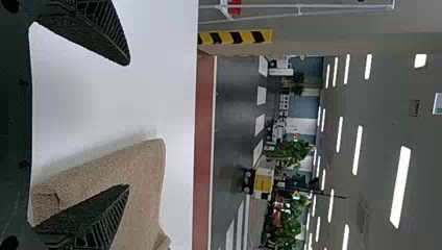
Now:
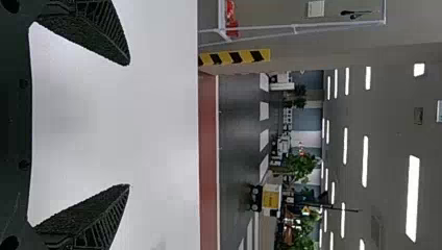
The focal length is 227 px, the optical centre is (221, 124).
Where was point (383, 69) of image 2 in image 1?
[384, 58]
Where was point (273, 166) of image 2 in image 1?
[267, 150]
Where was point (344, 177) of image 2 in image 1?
[335, 165]
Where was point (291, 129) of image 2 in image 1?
[287, 116]
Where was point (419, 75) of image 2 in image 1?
[420, 67]
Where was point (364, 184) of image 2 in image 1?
[354, 173]
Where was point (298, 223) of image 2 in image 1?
[288, 207]
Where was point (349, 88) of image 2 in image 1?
[348, 76]
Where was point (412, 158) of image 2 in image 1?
[403, 149]
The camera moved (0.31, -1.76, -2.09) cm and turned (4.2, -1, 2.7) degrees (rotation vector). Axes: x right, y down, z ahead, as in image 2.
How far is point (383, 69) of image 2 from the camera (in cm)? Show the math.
Same point in image 1: (384, 58)
Lens distortion: small
Without the rotation = (384, 58) rotated by (-4.2, 1, -2.7) degrees = (384, 67)
Disparity in y = 67 − 69 = -2 px, too small to triangulate
Estimated depth ≈ 455.8 cm
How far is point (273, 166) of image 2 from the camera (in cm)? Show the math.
Same point in image 1: (267, 150)
Lens distortion: small
Without the rotation = (267, 150) rotated by (-4.2, 1, -2.7) degrees = (273, 165)
Disparity in y = 165 − 166 = -1 px, too small to triangulate
Estimated depth ≈ 854.2 cm
